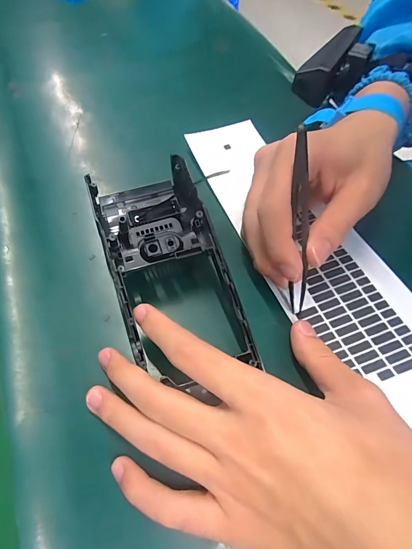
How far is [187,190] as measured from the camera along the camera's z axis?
0.244 metres

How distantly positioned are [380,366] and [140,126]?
292 mm

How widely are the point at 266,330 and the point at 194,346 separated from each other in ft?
0.245

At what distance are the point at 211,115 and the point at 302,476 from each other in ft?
1.049

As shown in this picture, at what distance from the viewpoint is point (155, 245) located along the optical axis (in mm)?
206

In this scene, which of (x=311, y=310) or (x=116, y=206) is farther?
(x=116, y=206)

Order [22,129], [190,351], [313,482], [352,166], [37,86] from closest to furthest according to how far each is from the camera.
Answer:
[313,482] < [190,351] < [352,166] < [22,129] < [37,86]

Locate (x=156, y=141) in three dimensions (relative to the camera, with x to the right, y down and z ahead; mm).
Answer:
(-53, -129, 312)

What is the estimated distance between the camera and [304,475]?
136 millimetres

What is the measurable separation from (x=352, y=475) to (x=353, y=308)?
121mm

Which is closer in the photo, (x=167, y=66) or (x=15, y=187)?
(x=15, y=187)

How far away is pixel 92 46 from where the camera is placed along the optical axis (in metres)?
0.415

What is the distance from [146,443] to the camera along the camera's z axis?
15.5 centimetres

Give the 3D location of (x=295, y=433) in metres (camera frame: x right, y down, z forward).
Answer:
(0.036, 0.069, 0.142)

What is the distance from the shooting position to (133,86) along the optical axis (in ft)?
1.208

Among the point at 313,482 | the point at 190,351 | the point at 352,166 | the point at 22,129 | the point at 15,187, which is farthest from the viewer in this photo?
the point at 22,129

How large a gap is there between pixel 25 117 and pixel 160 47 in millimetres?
214

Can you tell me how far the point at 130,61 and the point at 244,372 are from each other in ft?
1.364

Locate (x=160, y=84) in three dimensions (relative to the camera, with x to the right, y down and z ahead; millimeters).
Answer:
(-60, -221, 378)

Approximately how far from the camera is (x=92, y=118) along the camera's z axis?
33.0 centimetres

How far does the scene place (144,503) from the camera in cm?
14.5

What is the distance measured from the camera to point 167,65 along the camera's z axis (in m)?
0.408

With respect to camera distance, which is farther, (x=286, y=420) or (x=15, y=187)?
(x=15, y=187)
